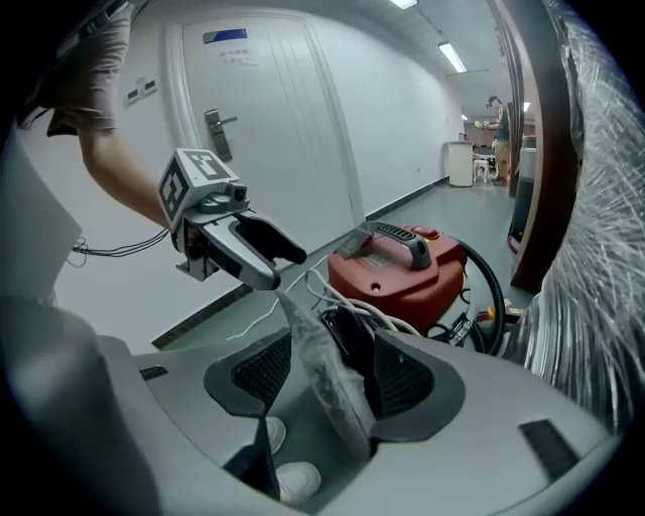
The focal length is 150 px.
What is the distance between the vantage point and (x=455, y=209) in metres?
1.26

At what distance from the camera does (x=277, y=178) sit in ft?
2.85

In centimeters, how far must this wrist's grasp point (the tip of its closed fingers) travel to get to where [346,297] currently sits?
11.2

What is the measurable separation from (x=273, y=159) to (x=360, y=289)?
966mm

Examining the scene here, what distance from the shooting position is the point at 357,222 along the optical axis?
1.33 m

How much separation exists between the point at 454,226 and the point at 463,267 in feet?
3.76

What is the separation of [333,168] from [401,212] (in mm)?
881

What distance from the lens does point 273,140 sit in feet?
2.51

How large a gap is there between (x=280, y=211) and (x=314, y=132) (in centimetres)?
60.2

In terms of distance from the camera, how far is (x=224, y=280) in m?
0.89

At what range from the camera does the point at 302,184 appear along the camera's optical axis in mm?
969

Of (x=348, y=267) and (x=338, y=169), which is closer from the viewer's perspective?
(x=348, y=267)

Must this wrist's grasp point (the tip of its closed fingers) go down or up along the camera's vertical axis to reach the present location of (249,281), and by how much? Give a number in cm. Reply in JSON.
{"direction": "up", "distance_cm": 3.0}

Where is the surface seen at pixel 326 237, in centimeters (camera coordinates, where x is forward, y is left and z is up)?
(121.6, 1.6, 15.9)

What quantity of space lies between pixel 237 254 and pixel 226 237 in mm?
27

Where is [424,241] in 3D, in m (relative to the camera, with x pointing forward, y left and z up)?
(0.191, -0.135, 0.022)

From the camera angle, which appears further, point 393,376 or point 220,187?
point 220,187

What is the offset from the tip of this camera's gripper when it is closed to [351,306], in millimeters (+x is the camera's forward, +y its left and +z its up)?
(82, -37, -11)

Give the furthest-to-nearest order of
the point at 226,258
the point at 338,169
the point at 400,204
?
1. the point at 400,204
2. the point at 338,169
3. the point at 226,258

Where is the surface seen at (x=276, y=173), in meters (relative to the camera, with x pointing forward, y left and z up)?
(0.851, 0.319, 0.518)

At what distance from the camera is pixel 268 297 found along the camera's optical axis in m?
0.89

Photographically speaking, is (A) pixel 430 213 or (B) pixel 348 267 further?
(A) pixel 430 213

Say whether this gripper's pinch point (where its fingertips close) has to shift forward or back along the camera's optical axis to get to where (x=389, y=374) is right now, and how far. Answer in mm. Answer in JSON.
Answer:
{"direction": "back", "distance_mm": 39}

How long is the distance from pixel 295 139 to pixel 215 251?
1.03 metres

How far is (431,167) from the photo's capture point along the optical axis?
1.82 meters

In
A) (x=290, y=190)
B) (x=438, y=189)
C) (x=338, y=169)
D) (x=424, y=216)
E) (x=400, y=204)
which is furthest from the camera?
(x=438, y=189)

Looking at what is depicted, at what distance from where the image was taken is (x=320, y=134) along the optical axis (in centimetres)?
89.9
